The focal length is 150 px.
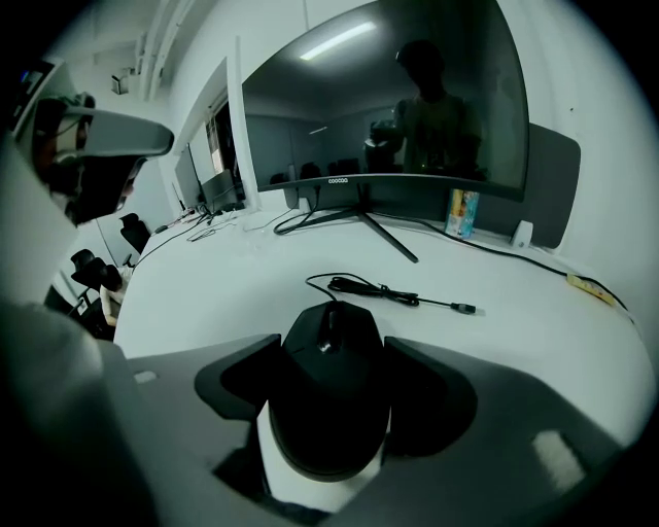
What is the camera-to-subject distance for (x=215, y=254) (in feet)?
1.07

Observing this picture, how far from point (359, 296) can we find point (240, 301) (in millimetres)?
153

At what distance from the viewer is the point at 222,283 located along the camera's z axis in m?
0.22

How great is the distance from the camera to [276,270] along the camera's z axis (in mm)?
237

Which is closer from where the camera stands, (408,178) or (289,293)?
(289,293)

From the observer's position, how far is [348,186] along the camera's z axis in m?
0.37

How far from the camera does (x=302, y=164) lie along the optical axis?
313 mm

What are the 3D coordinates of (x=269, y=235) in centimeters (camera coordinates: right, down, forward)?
(-15.9, -6.5, 37.7)

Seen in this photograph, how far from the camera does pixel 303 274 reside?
220 mm

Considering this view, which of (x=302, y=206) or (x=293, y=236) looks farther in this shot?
(x=302, y=206)

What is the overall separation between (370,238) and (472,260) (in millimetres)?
181

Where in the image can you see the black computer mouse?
(331, 400)

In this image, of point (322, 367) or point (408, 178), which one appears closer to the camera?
point (322, 367)

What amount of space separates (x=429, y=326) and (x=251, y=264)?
0.28 m

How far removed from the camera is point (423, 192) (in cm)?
29.8

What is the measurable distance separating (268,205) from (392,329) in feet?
2.42

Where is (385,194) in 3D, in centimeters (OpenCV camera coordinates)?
(13.0, -16.2, 35.0)

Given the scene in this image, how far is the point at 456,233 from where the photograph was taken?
249 millimetres
